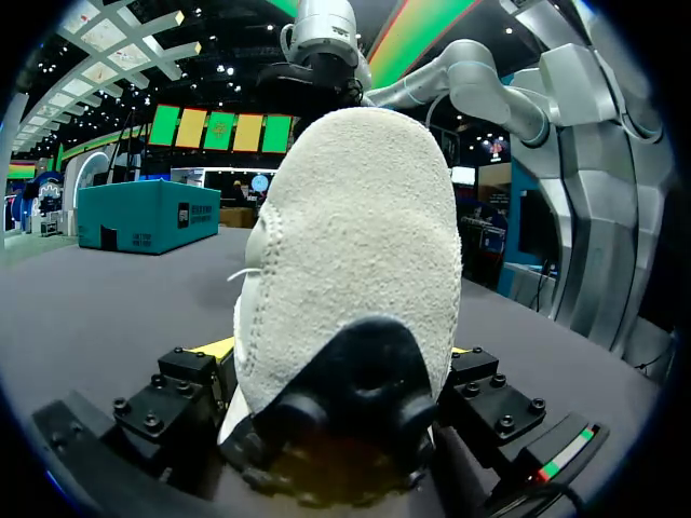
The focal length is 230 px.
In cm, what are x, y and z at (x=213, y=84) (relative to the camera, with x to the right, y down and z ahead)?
(-301.2, -420.3, 370.1)

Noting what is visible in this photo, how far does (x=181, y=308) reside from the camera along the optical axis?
0.580 ft

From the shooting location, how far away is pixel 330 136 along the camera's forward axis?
2.39 inches

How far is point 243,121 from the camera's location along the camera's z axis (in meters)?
4.26

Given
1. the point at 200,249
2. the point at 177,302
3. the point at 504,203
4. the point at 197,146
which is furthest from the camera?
the point at 197,146

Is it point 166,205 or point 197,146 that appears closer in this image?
point 166,205

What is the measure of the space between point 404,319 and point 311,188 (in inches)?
1.61

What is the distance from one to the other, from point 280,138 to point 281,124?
36.8cm

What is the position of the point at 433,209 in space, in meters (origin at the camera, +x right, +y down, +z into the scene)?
(0.027, -0.014, 0.060)

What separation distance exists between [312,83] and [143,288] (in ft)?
0.96

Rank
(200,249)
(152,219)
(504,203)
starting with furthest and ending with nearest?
1. (504,203)
2. (200,249)
3. (152,219)

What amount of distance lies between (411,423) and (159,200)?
0.46 metres

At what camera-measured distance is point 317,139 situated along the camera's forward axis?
61 mm

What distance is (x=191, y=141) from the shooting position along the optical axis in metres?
3.98

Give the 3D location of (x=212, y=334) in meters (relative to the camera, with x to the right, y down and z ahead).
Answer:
(-0.096, 0.058, 0.149)

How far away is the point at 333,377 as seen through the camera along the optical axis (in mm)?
47

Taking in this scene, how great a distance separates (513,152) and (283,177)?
725mm

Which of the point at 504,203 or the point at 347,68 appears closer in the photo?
the point at 347,68

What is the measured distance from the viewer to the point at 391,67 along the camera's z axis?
328.4 centimetres

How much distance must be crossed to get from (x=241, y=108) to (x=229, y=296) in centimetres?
572.5

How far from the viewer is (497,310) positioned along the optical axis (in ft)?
0.83

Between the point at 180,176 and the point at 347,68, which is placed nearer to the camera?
the point at 347,68

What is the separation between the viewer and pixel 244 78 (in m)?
3.88
